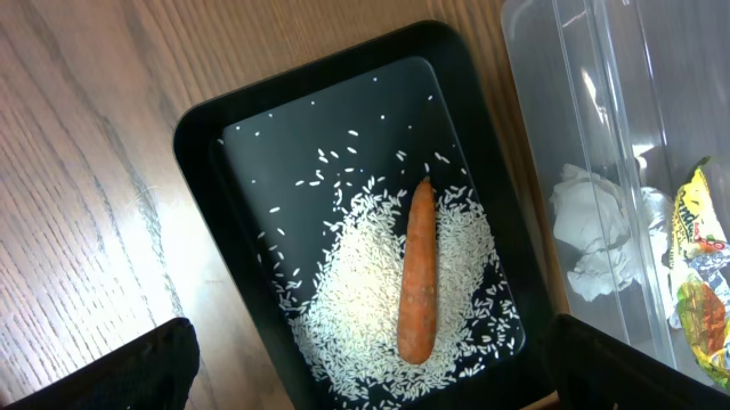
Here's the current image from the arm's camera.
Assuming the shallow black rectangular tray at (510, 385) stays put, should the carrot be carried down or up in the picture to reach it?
Down.
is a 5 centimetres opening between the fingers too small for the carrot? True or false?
False.
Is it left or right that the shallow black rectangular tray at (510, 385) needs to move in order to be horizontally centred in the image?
Left.
